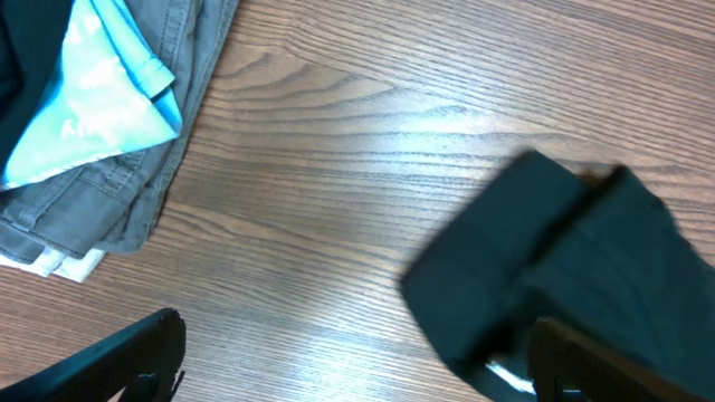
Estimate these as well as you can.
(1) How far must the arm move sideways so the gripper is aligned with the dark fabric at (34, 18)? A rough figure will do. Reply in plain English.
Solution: Roughly 0.15 m to the left.
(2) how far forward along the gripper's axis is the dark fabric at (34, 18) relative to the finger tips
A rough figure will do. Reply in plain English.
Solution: It's 0.11 m.
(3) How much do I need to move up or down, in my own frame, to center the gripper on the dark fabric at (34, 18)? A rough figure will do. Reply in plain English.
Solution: Should be 0.08 m up.
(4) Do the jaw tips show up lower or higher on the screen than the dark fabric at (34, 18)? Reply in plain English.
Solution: The jaw tips are lower in the image.
